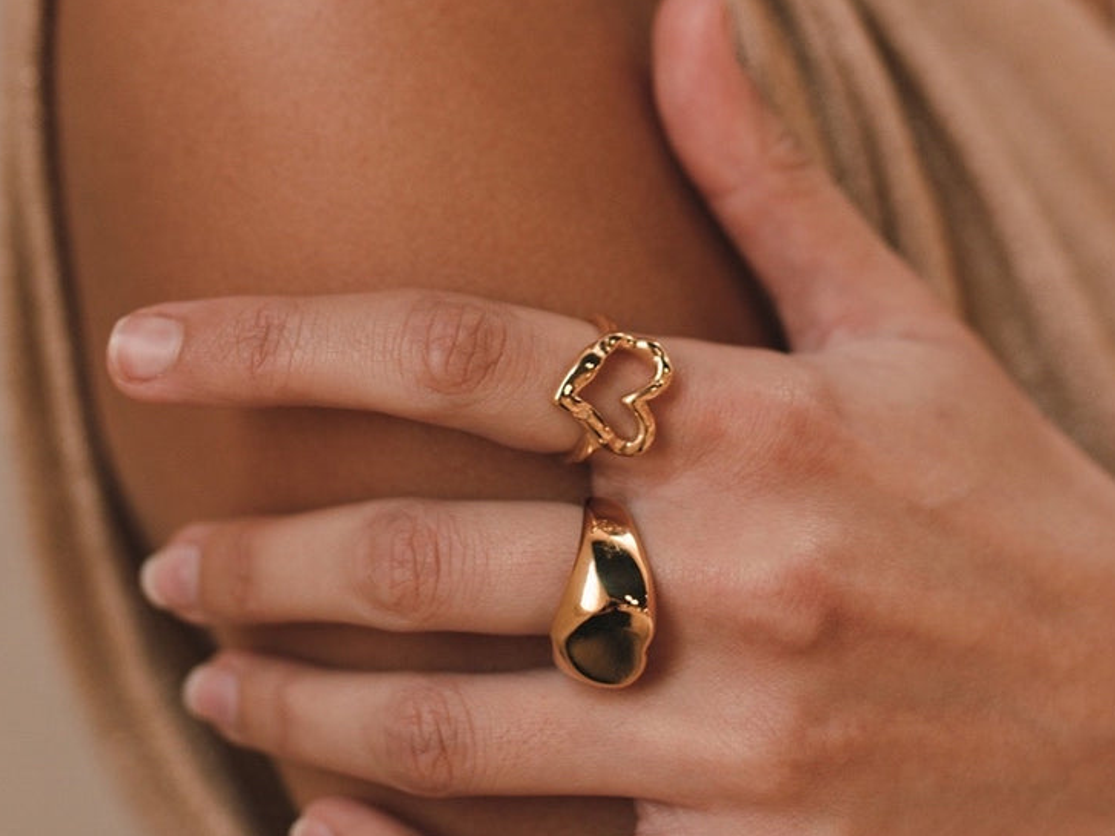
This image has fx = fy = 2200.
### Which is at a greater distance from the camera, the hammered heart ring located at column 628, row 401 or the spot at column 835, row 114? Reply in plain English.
Of the hammered heart ring located at column 628, row 401 and the spot at column 835, row 114, the more remote from the camera is the spot at column 835, row 114.

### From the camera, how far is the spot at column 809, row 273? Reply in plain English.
The spot at column 809, row 273 sits 31.3 cm from the camera.

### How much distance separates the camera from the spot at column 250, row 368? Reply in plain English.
The distance between the lens and the spot at column 250, row 368 is 27.6 cm.

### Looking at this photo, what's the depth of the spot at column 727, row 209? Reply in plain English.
The spot at column 727, row 209 sits 30.9 cm from the camera.

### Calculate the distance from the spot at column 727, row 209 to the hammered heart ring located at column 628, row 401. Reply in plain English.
The distance separating the spot at column 727, row 209 and the hammered heart ring located at column 628, row 401 is roughly 4.6 cm.

